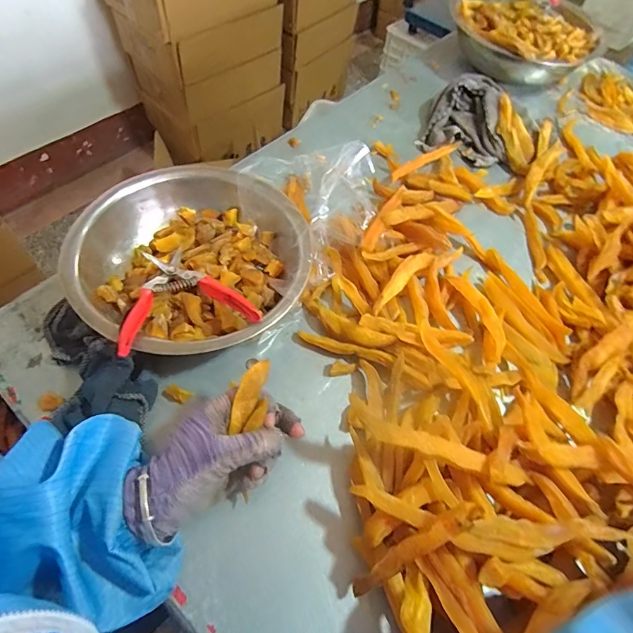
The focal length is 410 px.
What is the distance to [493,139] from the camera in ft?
2.258

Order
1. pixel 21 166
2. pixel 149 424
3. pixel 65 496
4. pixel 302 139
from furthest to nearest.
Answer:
pixel 21 166 > pixel 302 139 > pixel 149 424 > pixel 65 496

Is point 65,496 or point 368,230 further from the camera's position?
point 368,230

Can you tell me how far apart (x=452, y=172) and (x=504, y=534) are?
0.495m

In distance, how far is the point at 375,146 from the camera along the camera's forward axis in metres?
0.670

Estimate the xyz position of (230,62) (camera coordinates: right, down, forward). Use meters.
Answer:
(-0.293, -0.869, 1.414)

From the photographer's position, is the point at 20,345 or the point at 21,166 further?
the point at 21,166

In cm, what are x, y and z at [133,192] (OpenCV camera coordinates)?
(-22.2, -15.0, 50.2)

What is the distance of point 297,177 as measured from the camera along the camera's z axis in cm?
62.5

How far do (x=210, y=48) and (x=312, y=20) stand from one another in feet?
1.651

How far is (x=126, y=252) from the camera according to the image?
0.502 metres

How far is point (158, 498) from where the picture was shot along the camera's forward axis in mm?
322

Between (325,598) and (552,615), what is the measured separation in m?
0.174

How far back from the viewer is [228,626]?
0.339 metres

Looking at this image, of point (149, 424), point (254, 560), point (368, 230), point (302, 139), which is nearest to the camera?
point (254, 560)

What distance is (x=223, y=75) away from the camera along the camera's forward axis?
1445 mm

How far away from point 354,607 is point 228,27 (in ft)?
5.120

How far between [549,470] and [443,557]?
0.131 meters

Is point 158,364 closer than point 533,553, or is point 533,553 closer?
point 533,553

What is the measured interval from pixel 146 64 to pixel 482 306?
152.3 cm

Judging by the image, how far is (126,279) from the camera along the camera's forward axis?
480 millimetres

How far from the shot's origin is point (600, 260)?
52.9 centimetres

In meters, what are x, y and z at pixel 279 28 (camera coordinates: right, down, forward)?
(-0.130, -1.014, 1.455)
